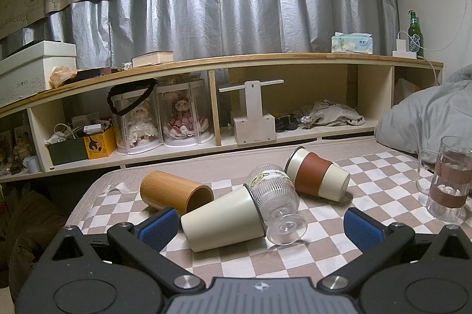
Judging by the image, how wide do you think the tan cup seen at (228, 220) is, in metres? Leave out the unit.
0.064
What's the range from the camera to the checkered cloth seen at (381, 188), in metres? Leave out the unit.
0.455
